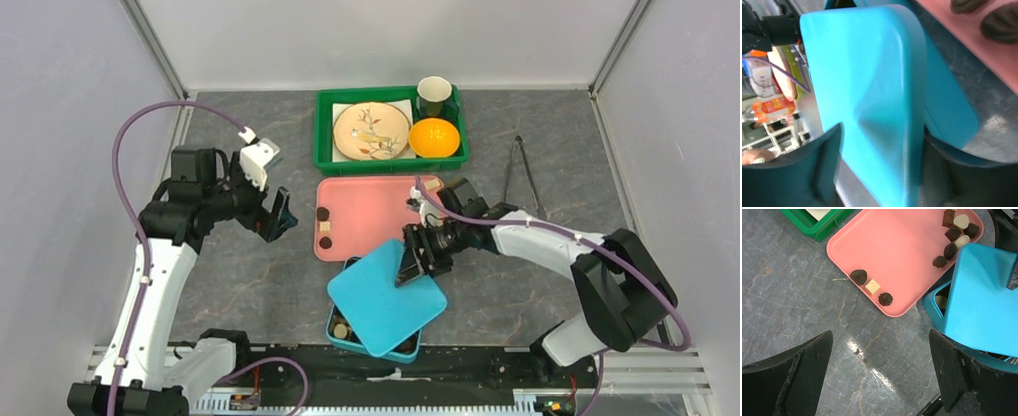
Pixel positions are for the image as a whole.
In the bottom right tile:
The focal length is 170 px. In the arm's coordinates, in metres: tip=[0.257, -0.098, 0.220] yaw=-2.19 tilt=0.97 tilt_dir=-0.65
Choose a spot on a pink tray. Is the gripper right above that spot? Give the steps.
Pink tray: at (901, 248)
Going straight down, the gripper lands at: (877, 330)
Offset right in the image ≈ 0.053 m
Offset up in the image ≈ 0.180 m
Image right, in the arm's axes = (cos(yaw), sin(yaw)) = (cos(-2.19), sin(-2.19)) = (-0.580, -0.814)
Image up, in the arm's axes = (-sin(yaw), cos(yaw)) = (0.814, -0.580)
Move = offset right × image right + offset up × image up = 0.053 × (-0.580, -0.814) + 0.180 × (0.814, -0.580) = (0.116, -0.148) m
Goal = tip + move = (0.257, -0.098) + (0.116, -0.148) = (0.373, -0.246) m
Length of the move = √(0.116² + (-0.148)²) = 0.188 m
Lined up (within 0.02 m)? 0.188 ≥ 0.02, so no
